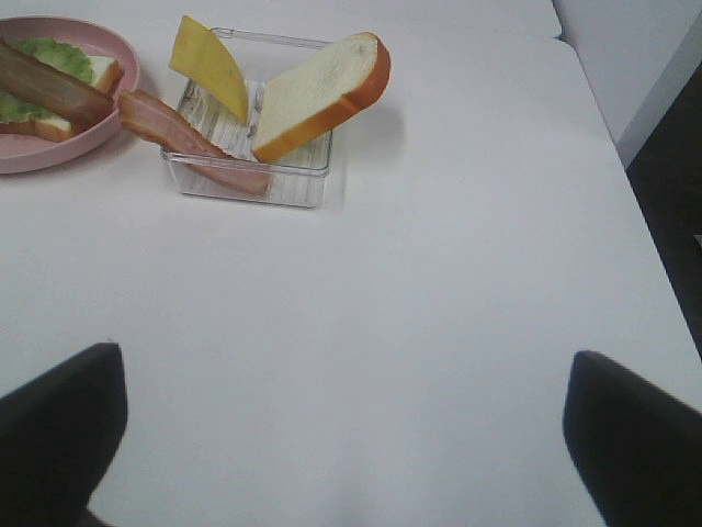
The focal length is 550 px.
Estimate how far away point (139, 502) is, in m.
0.310
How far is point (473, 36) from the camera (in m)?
0.649
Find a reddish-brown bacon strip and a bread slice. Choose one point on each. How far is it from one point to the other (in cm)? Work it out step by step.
Reddish-brown bacon strip: at (30, 79), depth ≈ 46.9 cm
Bread slice: at (344, 77), depth ≈ 44.4 cm
Offset in the image plane ≈ 26.7 cm
Depth offset = 46.9 − 44.4 = 2.5 cm
Distance = √(offset in the image plane² + depth offset²) = √(26.7² + 2.5²) = 26.8 cm
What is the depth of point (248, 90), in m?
0.553
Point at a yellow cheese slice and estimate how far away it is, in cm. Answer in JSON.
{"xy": [201, 57], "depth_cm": 49.1}
